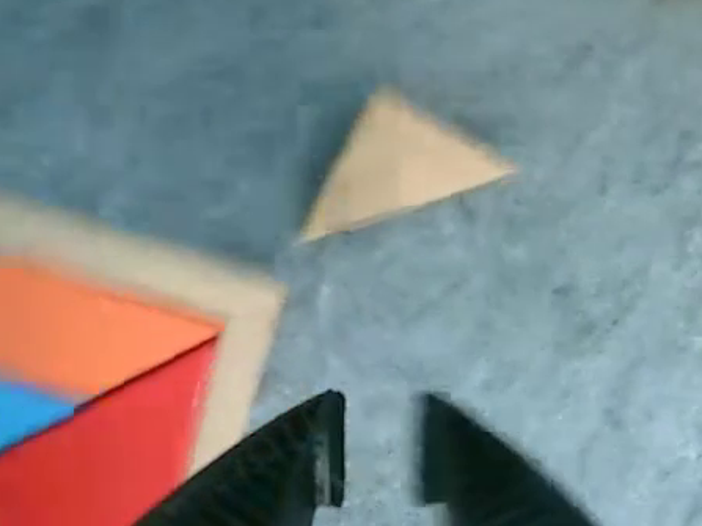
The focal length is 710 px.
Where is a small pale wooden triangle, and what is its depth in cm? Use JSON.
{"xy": [404, 162], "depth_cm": 14.5}
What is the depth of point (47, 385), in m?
0.155
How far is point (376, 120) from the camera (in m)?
0.144
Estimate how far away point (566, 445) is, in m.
0.173
